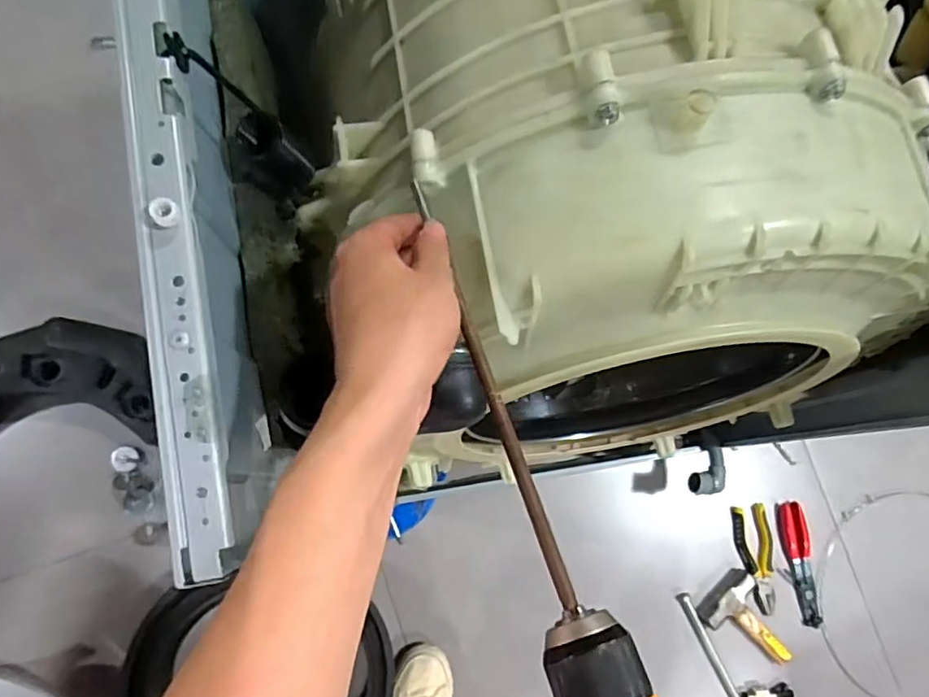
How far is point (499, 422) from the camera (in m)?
0.320
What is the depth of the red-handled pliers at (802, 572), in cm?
109.5
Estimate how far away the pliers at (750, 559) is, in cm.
108.5
